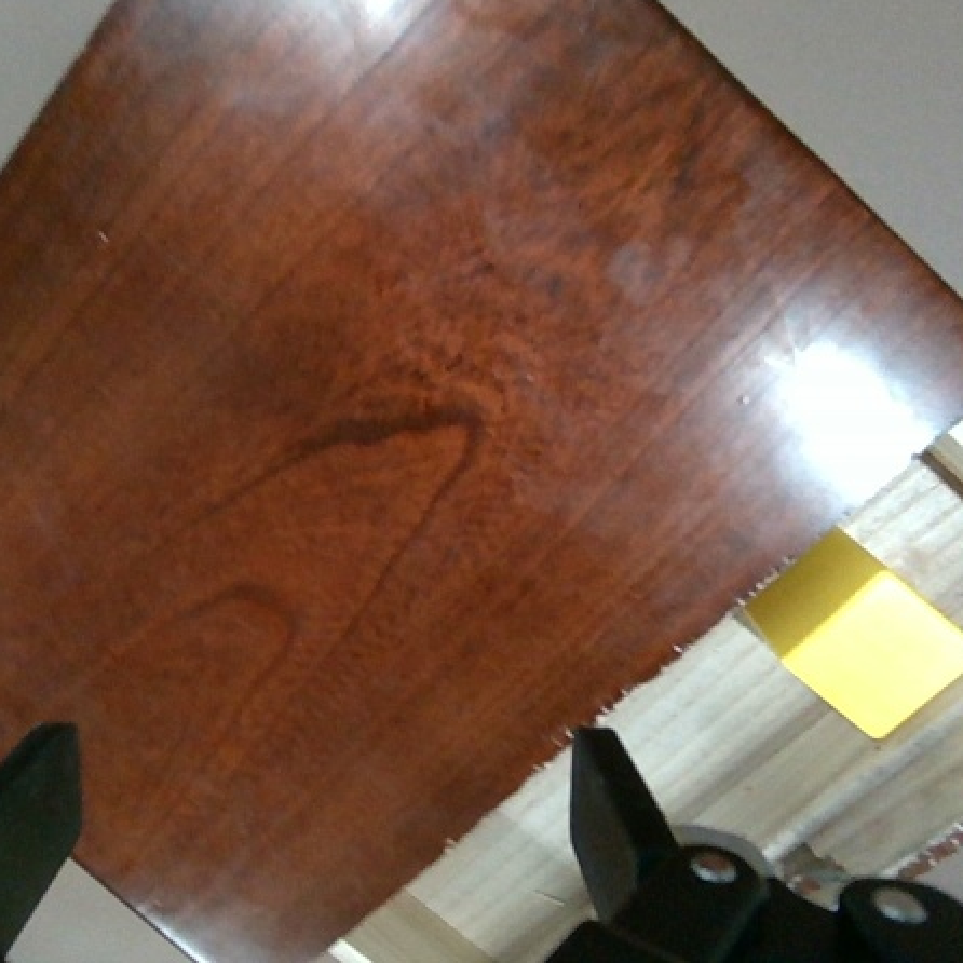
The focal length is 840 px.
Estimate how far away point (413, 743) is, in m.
0.283
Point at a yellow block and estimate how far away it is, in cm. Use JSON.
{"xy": [869, 644], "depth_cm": 29.3}
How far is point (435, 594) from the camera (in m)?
0.269
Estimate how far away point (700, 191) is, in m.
0.229
